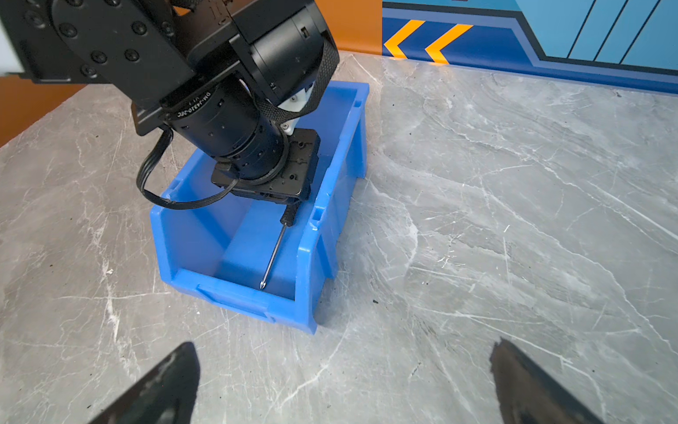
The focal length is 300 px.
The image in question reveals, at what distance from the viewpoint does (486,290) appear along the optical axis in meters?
0.30

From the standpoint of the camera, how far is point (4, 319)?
354 millimetres

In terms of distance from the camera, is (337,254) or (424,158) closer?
(337,254)

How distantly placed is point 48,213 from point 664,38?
919mm

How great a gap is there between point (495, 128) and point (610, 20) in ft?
0.74

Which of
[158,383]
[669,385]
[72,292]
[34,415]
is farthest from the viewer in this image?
[72,292]

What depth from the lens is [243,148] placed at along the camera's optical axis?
0.752ft

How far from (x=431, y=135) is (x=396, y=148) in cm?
5.8

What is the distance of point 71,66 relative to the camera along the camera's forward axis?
14.1 centimetres

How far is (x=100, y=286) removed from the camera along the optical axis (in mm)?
362

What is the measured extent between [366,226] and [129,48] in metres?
0.27

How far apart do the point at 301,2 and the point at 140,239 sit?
1.155ft

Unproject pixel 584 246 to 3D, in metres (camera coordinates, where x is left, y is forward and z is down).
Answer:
(-0.263, 0.314, 0.034)

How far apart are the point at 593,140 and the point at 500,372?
1.444 ft

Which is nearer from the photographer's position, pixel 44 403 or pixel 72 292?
pixel 44 403

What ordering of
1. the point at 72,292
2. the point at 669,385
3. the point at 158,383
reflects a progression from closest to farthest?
the point at 158,383
the point at 669,385
the point at 72,292

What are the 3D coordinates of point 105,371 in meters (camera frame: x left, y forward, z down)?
(0.230, 0.310, 0.146)

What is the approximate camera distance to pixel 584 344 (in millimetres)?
269

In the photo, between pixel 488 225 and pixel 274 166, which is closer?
pixel 274 166

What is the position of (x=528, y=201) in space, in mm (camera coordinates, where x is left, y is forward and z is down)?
(-229, 351, -13)

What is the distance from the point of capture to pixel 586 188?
1.148ft

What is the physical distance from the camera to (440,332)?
289 mm

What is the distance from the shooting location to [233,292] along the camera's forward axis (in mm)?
273
